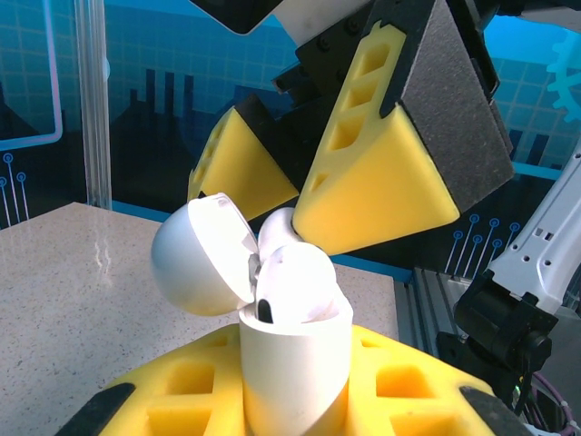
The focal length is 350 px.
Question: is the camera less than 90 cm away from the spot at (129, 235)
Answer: yes

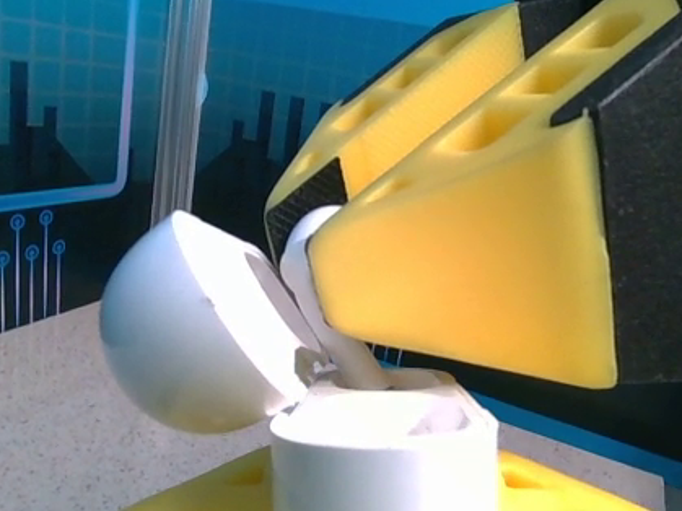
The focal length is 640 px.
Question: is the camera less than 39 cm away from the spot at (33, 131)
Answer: no

